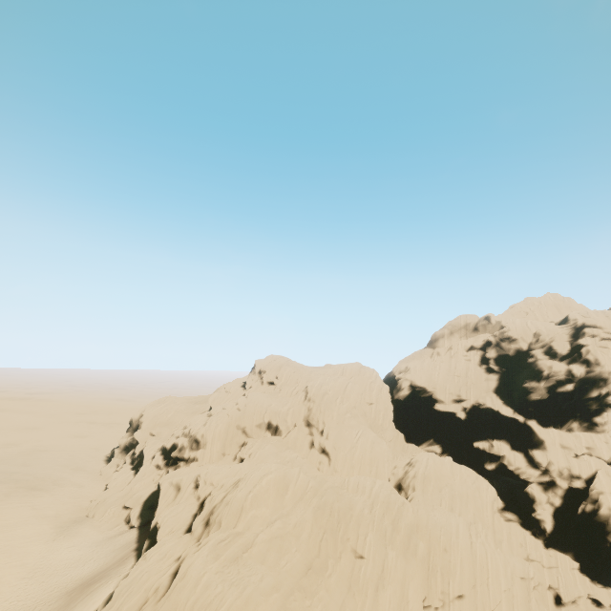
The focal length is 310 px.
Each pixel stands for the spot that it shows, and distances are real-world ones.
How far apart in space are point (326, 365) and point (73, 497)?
53.1 metres

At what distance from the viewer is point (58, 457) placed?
75625mm

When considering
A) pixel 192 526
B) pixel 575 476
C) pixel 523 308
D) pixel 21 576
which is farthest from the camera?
pixel 523 308

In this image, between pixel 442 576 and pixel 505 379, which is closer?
pixel 442 576

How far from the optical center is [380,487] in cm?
3869

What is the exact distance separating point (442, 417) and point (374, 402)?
490 inches

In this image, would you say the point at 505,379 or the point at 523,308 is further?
the point at 523,308

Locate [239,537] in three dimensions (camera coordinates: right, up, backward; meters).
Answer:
(-5.85, -20.49, -26.92)

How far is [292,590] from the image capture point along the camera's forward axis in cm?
2423

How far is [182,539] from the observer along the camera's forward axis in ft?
96.5

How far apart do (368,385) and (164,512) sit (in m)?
40.5

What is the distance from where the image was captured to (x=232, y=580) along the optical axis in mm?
22812

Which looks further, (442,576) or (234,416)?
(234,416)

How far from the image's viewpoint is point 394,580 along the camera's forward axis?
29.0m

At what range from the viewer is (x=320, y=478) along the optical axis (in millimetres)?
40656

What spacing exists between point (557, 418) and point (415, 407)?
21.8 meters

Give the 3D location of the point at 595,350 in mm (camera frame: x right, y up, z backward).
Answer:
(43095, -6745, -45438)

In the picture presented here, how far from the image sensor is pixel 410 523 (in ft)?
114

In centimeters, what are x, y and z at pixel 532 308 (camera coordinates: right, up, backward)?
(5089, -75, -6856)

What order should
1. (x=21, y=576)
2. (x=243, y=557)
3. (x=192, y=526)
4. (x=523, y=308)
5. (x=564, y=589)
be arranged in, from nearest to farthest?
1. (x=243, y=557)
2. (x=192, y=526)
3. (x=21, y=576)
4. (x=564, y=589)
5. (x=523, y=308)

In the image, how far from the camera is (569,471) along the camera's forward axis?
136 feet

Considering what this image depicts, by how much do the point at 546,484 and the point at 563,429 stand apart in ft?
29.3

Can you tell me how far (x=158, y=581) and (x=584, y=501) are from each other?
49915 millimetres
